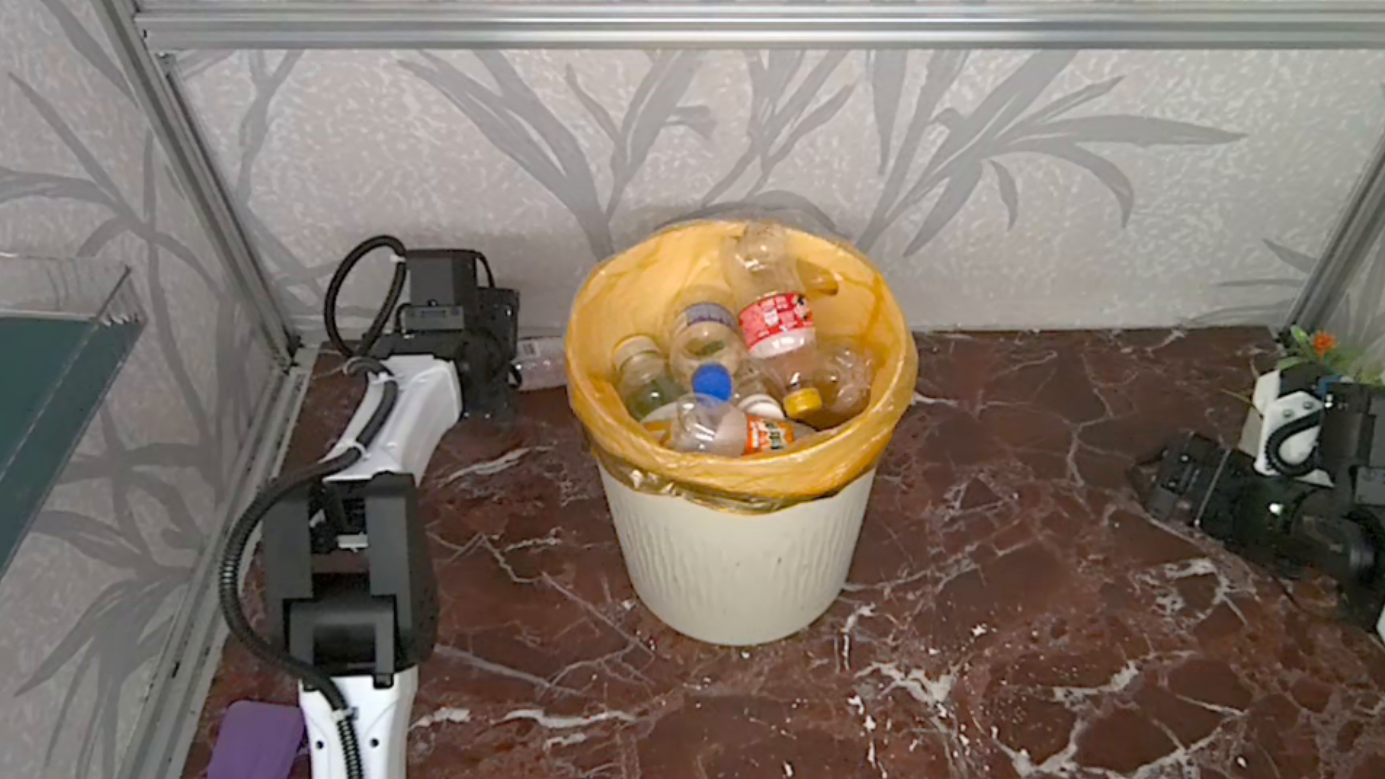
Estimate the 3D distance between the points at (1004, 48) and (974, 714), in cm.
61.7
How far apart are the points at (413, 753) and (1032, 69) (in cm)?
84.4
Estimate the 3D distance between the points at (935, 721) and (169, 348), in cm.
81.8
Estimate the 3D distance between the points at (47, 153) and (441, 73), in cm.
33.5
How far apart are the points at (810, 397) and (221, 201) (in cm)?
66.1
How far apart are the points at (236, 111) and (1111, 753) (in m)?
1.01
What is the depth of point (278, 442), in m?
1.16
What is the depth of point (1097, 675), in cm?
96.5
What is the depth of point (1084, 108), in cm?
105.6
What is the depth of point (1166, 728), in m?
0.93
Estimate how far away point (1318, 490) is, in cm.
70.6
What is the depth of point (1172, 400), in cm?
118.0
